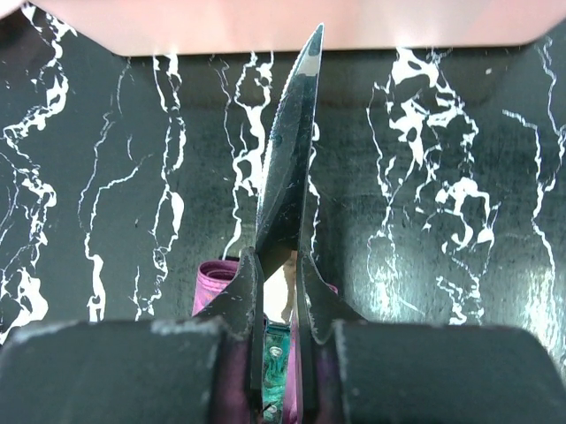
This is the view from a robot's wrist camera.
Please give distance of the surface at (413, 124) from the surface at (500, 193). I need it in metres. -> It comes to 0.065 metres.
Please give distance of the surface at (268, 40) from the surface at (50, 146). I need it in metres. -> It comes to 0.175 metres.
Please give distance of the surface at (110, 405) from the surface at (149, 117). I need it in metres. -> It comes to 0.238 metres.
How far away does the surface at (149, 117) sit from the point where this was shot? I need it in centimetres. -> I'd say 23.8 centimetres.
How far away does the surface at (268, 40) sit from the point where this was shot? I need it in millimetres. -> About 203 millimetres from the camera.
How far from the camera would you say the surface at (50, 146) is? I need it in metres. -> The surface at (50, 146) sits about 0.249 metres away.
